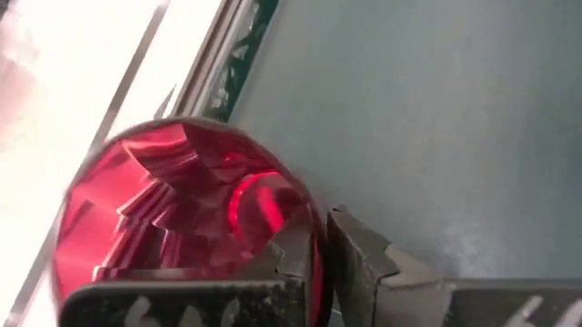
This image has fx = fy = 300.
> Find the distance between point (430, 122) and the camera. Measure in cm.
22.8 cm
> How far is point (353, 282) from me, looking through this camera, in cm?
7.1 cm
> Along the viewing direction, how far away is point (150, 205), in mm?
127 mm
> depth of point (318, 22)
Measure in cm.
28.3 cm
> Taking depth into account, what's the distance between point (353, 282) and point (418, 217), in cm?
15.5 cm
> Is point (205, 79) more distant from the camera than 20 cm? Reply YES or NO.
YES
